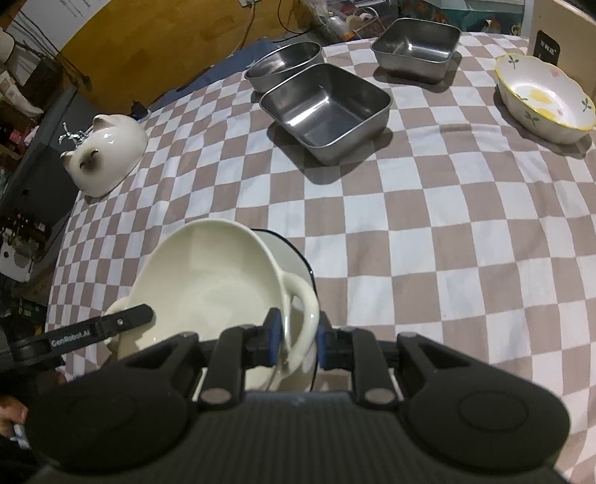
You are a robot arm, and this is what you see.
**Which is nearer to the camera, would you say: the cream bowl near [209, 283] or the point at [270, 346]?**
point at [270, 346]

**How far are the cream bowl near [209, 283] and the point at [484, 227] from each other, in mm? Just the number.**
240

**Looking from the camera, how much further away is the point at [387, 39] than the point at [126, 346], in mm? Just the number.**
107

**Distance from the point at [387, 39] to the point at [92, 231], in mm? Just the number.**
584

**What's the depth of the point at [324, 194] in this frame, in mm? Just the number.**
268

